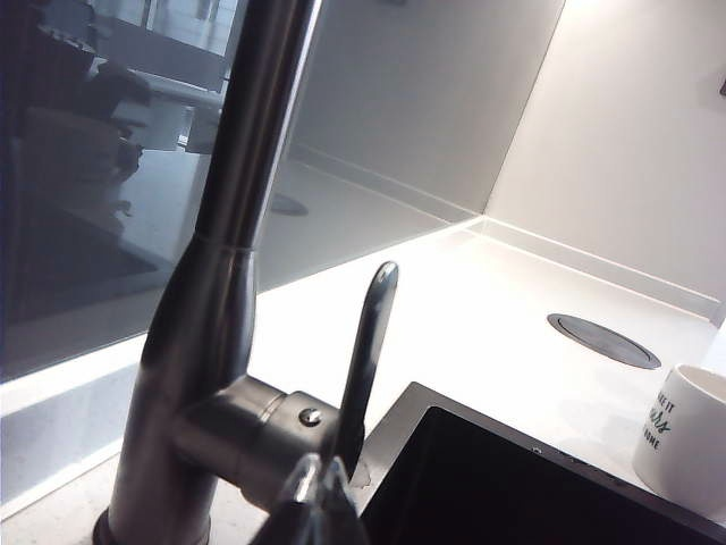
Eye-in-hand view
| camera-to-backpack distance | can't see any backpack |
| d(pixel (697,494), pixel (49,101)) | 47.8 cm |
